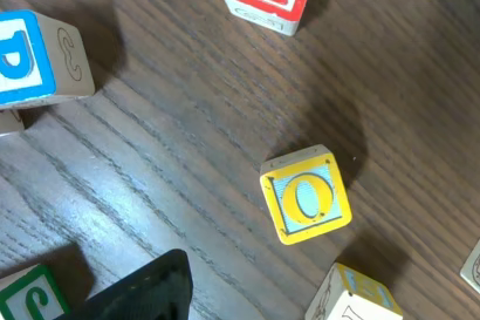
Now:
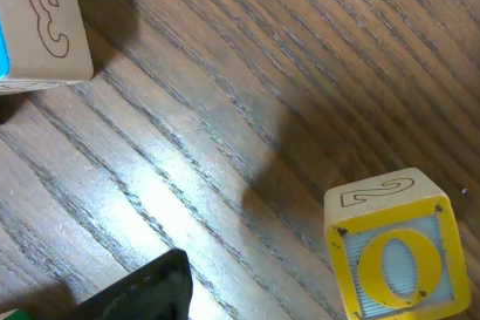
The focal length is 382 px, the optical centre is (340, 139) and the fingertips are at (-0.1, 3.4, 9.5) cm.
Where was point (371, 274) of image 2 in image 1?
[290, 204]
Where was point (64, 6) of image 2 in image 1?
[76, 46]
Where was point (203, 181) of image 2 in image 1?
[176, 162]
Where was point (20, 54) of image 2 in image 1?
[60, 79]
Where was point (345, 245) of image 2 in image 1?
[273, 186]
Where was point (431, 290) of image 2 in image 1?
[327, 212]
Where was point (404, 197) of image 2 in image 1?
[308, 157]
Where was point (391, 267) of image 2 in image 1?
[301, 199]
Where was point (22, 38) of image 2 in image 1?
[60, 69]
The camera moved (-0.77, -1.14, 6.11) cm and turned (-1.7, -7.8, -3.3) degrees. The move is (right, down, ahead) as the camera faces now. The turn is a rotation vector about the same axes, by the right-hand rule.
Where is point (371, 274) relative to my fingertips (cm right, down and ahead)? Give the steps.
In image 1: (290, 204)
Lens distortion: small
Corrected for the turn = (290, 204) rotated by (1.7, 7.8, 3.3) degrees = (339, 190)
Shift in y = 190 − 274 = -84 px
Pixels from centre = 190 − 139 = 51 px
Depth = (focal length × move down − pixels from centre × move ahead) ÷ shift = (382 × (-1.14) − 51 × 6.11) ÷ (-84) = (-435.48 − 311.61) ÷ (-84) = -747.09 ÷ (-84) = 8.9 cm
Right of the camera = (x − centre x) × depth ÷ focal length = (371 − 340) × 8.9 ÷ 382 = 0.7 cm
Down from the camera = (y − centre y) × depth ÷ focal length = (274 − 139) × 8.9 ÷ 382 = 3.1 cm
From the fingertips = (right, down, depth) − fingertips = (0.7, 3.1, 8.9) − (-0.1, 3.4, 9.5) = (0.8, -0.3, -0.6) cm
Between the fingers? yes
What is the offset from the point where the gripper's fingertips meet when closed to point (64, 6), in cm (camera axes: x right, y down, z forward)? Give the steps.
In image 1: (76, 46)
Lens distortion: small
Corrected for the turn = (76, 46) rotated by (1.7, 7.8, 3.3) degrees = (150, 29)
Shift in x = 150 − 64 = 86 px
Pixels from centre = 150 − 340 = -190 px
Depth = (focal length × move right − pixels from centre × move ahead) ÷ shift = (382 × (-0.77) − (-190) × 6.11) ÷ 86 = (-294.14 − (-1160.9)) ÷ 86 = 866.76 ÷ 86 = 10.1 cm
Right of the camera = (x − centre x) × depth ÷ focal length = (64 − 340) × 10.1 ÷ 382 = -7.3 cm
Down from the camera = (y − centre y) × depth ÷ focal length = (6 − 139) × 10.1 ÷ 382 = -3.5 cm
From the fingertips = (right, down, depth) − fingertips = (-7.3, -3.5, 10.1) − (-0.1, 3.4, 9.5) = (-7.2, -6.9, 0.6) cm
Between the fingers? no
